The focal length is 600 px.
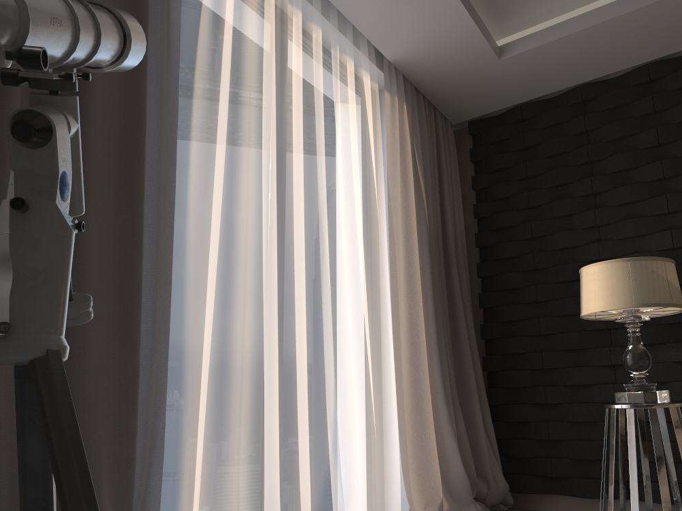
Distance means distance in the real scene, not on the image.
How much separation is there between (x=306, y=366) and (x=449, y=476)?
124 centimetres

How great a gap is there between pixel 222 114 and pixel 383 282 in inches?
49.4

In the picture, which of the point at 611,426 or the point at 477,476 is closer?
the point at 611,426

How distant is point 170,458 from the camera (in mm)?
1775

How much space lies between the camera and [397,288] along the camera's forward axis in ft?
10.1

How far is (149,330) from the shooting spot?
1.64 meters

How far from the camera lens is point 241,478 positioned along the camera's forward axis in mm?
2044

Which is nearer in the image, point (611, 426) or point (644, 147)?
point (611, 426)

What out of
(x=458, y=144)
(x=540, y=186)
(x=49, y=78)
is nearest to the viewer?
(x=49, y=78)

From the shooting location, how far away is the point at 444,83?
355 centimetres

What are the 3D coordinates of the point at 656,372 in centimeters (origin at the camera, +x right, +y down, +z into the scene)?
(165, 61, 297)

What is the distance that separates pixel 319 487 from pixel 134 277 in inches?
49.0

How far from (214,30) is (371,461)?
6.23ft

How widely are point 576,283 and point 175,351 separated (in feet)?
7.90

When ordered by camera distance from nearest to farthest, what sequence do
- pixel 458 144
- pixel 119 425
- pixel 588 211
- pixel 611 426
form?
1. pixel 119 425
2. pixel 611 426
3. pixel 588 211
4. pixel 458 144

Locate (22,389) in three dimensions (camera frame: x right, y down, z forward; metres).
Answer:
(-0.41, 0.17, 0.83)

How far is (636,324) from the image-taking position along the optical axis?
103 inches

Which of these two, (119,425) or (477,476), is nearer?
(119,425)

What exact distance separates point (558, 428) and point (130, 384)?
2578mm

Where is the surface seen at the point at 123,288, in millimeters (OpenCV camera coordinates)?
(-530, 82, 1544)

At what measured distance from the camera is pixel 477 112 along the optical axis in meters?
3.92

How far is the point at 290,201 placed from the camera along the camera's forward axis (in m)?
2.38

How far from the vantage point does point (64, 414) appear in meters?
0.74
